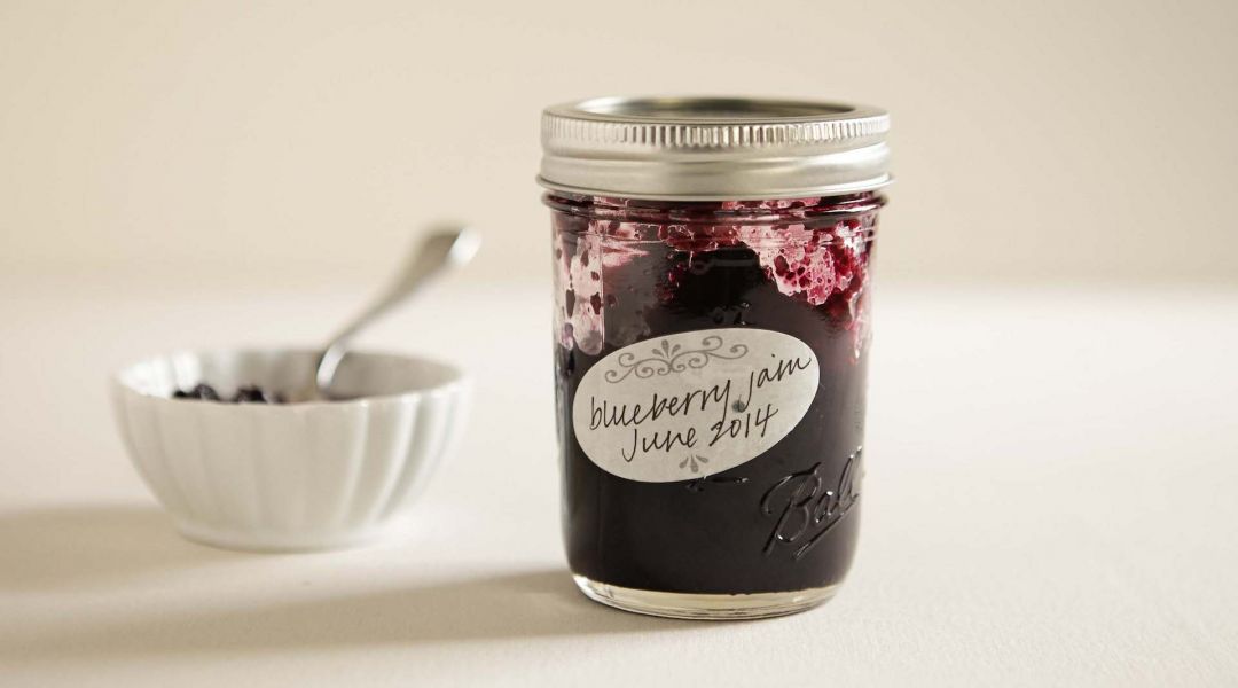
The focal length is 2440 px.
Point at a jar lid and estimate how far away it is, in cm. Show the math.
Pixel: (713, 147)
Edges: (542, 147), (886, 150)
Span in the image = sqrt((886 - 542)**2 + (150 - 147)**2) = 344 px
Actual span ~ 7.2 cm
Depth = focal length * actual span / span in the image = 2440 * 7.2 / 344 = 51.1 cm
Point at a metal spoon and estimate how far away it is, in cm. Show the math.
Pixel: (404, 286)
Edges: (292, 397), (465, 227)
Span in the image = sqrt((465 - 292)**2 + (397 - 227)**2) = 243 px
Actual span ~ 7.0 cm
Depth = focal length * actual span / span in the image = 2440 * 7.0 / 243 = 70.3 cm
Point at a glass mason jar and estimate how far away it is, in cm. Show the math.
Pixel: (711, 346)
Edges: (707, 618), (714, 102)
Span in the image = sqrt((714 - 707)**2 + (618 - 102)**2) = 516 px
Actual span ~ 11.1 cm
Depth = focal length * actual span / span in the image = 2440 * 11.1 / 516 = 52.5 cm
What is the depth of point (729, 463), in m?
0.523
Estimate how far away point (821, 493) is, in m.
0.533
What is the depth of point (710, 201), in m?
0.510
